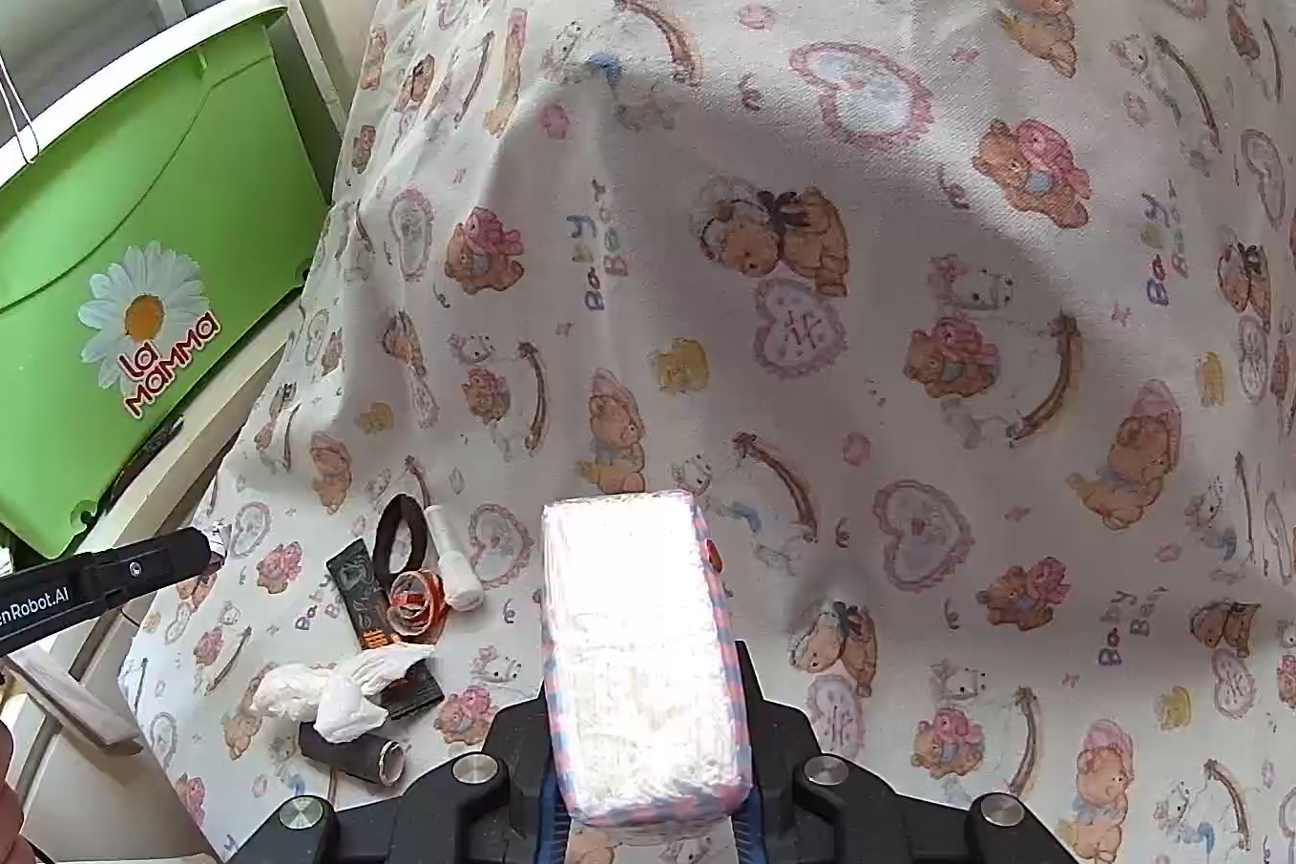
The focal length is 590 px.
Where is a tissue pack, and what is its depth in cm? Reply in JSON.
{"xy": [642, 647], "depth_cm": 8.4}
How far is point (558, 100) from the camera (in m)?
0.127
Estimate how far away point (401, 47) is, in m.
0.232
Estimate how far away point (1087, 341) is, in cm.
10.3
